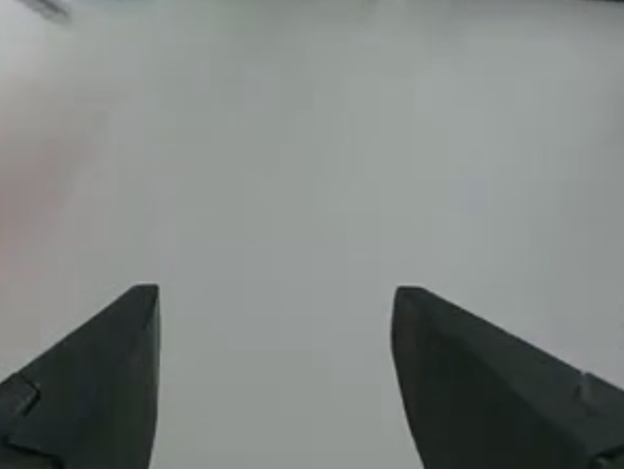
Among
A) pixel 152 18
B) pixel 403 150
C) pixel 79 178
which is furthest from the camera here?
pixel 152 18

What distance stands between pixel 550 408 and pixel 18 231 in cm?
31.3

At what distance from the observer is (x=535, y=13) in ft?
1.919

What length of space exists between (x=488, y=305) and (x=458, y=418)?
26.9 cm

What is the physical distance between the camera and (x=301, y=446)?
0.908ft

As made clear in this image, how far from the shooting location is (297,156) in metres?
0.408

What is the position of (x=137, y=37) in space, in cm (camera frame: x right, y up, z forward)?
(-12.7, 14.3, 48.2)

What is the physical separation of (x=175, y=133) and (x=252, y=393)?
183mm

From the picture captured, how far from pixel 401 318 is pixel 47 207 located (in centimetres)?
28.8

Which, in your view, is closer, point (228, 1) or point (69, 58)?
point (69, 58)

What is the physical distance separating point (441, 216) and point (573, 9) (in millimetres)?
310

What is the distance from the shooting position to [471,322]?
0.309 feet

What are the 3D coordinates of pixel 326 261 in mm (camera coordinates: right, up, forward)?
(6, -13, 352)

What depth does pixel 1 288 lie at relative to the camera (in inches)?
12.06

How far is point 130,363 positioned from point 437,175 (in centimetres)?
35.2

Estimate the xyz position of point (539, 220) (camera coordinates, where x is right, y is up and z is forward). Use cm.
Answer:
(12.3, 0.8, 40.1)

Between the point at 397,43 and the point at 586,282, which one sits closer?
the point at 586,282

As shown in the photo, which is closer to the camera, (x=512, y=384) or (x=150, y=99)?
(x=512, y=384)

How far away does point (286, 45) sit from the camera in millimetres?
497

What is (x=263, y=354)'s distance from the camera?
306 millimetres

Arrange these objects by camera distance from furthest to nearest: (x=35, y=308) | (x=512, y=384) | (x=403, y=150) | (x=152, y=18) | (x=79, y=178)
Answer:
1. (x=152, y=18)
2. (x=403, y=150)
3. (x=79, y=178)
4. (x=35, y=308)
5. (x=512, y=384)

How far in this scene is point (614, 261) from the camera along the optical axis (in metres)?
0.385

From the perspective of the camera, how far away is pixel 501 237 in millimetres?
386
